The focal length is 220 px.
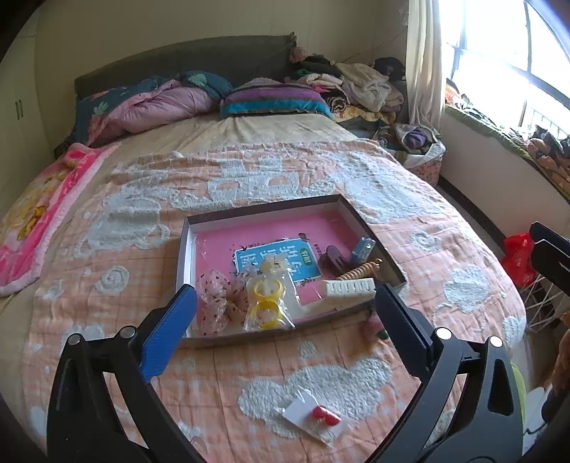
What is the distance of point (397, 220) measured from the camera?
16.75 inches

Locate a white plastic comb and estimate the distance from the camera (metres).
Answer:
(351,290), 0.258 metres

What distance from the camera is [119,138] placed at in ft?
3.049

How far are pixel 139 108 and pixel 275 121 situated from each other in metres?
0.763

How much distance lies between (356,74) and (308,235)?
1.743 m

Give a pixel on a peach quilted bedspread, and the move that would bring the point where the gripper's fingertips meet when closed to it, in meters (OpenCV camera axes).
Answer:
(124,320), offset (-0.233, 0.102, 0.106)

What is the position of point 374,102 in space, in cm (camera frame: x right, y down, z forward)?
(69.4, -96.1, 139.7)

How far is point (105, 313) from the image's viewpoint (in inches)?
9.33

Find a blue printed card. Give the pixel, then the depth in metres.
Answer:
(306, 268), 0.329 metres

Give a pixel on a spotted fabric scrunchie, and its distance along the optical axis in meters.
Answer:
(213, 303), 0.252 meters

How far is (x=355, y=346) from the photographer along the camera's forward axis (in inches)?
9.47

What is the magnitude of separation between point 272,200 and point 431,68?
1789 millimetres

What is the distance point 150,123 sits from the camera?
96.1 cm

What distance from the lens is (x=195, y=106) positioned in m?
1.042

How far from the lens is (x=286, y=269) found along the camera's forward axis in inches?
11.93

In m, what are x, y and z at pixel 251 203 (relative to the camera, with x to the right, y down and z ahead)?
(-0.069, -0.049, 0.459)

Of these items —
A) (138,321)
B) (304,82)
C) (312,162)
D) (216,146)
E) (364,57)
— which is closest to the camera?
(138,321)

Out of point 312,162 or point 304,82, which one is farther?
point 304,82

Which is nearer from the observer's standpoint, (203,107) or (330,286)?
(330,286)

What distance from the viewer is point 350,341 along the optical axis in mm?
244

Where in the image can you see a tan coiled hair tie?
(358, 272)

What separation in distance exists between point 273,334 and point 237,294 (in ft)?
0.230

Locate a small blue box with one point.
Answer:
(363, 247)
